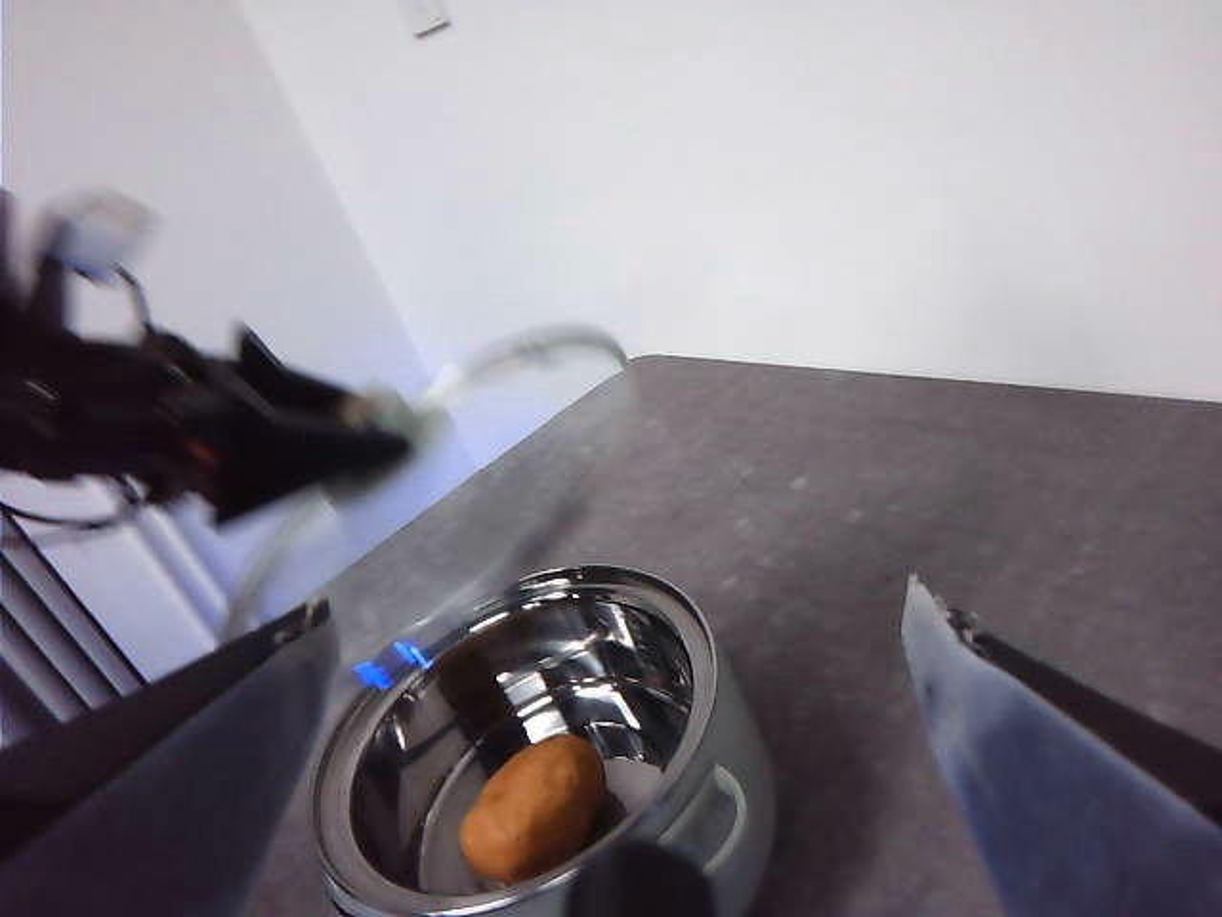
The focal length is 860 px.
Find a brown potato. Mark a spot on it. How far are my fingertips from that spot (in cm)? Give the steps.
Where the fingertips would meet: pixel (625, 621), depth ~ 13.4 cm
Brown potato: pixel (527, 822), depth ~ 45.8 cm
Forward = object depth - fingertip depth = 45.8 - 13.4 = 32.4 cm
Right of the fingertips ~ -5.2 cm
Down from the fingertips ~ 16.8 cm
Straight-line distance = sqrt(forward**2 + right**2 + down**2) = sqrt(32.4**2 + (-5.2)**2 + 16.8**2) = 36.9 cm
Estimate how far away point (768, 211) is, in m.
0.916
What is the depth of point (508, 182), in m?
1.199
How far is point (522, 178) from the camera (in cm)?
117.3
